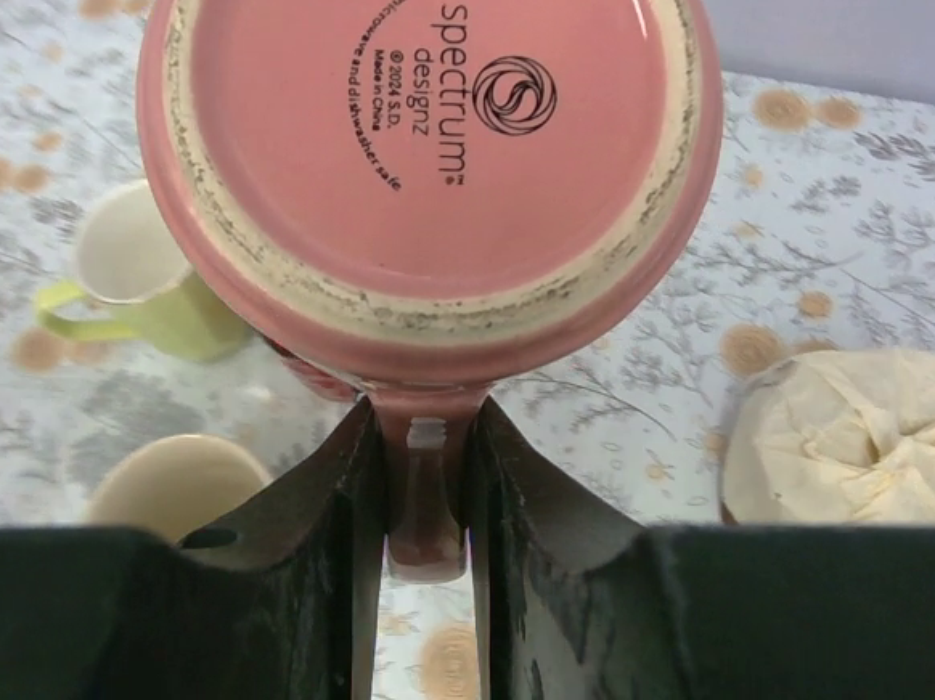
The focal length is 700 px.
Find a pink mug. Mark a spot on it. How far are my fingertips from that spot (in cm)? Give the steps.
Where the fingertips would meet: at (427, 408), depth ≈ 14.9 cm
Pink mug: at (431, 97), depth ≈ 9.6 cm
Ahead = object depth - fingertip depth = 9.6 - 14.9 = -5.3 cm
Right of the fingertips ≈ 0.1 cm
Down from the fingertips ≈ -4.9 cm
Total distance = √(ahead² + right² + down²) = √((-5.3)² + 0.1² + (-4.9)²) = 7.2 cm
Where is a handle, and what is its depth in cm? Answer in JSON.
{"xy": [61, 294], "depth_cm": 39.9}
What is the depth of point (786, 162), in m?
0.502
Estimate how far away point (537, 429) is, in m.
0.441
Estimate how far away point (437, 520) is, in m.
0.127
